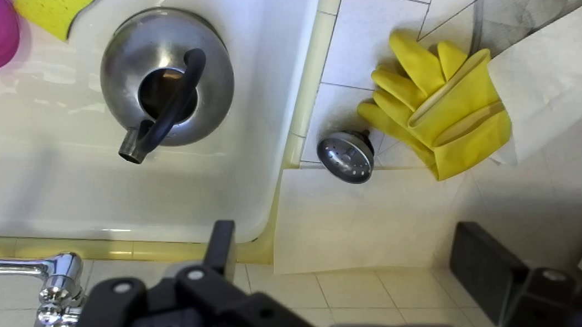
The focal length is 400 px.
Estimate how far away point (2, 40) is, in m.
0.564
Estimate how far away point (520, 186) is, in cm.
64.3
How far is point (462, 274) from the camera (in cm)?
15.1
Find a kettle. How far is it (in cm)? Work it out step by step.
Location: (157, 52)
Endpoints: (104, 97), (229, 60)
Span in pixels = √((229 − 104)² + (97 − 60)²) = 130 px
True span ≈ 18.1 cm
Distance = focal length × true span ÷ span in pixels = 400 × 18.1 ÷ 130 = 55.7 cm
